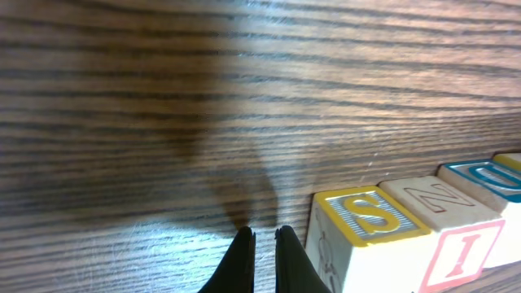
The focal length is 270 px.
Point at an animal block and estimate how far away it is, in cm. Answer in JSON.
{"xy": [369, 239], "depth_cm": 7.9}
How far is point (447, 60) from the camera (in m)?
0.09
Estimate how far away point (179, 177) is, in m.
0.08
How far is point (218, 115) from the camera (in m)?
0.08
